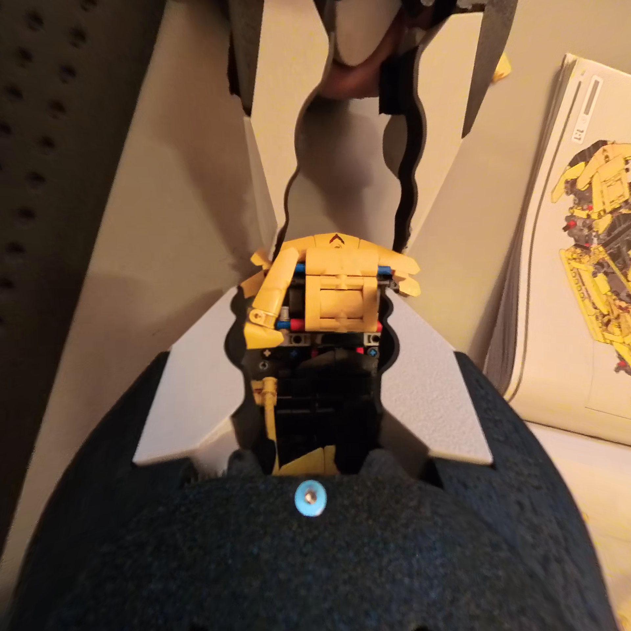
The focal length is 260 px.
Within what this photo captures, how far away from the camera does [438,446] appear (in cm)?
6.2

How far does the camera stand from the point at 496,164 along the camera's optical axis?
19.4 cm

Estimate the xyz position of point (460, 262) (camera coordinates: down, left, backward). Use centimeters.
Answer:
(-3.9, -10.6, -19.4)

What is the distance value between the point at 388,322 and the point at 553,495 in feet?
0.208

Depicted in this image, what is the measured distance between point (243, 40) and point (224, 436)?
0.424 ft

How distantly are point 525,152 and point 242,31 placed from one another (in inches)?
8.20

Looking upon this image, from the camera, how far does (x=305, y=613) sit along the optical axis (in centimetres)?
3.8

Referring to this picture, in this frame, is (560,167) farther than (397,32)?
Yes

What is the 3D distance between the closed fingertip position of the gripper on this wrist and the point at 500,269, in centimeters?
14.5

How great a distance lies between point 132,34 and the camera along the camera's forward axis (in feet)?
0.539

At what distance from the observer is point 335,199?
18.7cm

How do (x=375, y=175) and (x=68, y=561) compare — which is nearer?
(x=68, y=561)

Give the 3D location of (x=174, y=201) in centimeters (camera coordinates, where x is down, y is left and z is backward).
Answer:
(-7.7, 9.6, -17.9)

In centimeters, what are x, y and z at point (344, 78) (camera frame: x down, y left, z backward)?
(-12.5, -1.5, -13.9)

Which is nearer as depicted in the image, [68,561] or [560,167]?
[68,561]

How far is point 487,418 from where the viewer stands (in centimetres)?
6.8

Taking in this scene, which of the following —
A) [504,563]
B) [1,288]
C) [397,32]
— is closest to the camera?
[504,563]

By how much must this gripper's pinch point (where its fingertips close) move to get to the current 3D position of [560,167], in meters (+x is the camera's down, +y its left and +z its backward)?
(-0.092, -0.179, -0.041)

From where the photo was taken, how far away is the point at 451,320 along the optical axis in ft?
0.637

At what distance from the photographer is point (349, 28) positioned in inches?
4.66

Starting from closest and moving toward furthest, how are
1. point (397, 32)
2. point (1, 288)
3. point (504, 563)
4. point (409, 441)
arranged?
1. point (504, 563)
2. point (409, 441)
3. point (397, 32)
4. point (1, 288)

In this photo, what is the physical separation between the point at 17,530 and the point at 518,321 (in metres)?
0.362

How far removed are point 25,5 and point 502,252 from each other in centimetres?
33.3

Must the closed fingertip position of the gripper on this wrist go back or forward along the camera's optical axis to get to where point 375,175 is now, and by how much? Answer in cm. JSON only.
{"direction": "forward", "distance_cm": 3.6}

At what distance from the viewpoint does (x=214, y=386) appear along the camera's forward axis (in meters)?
0.077

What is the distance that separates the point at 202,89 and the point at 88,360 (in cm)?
19.8

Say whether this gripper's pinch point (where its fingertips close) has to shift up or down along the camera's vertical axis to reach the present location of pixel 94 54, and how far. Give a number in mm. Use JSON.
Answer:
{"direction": "up", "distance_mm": 140}
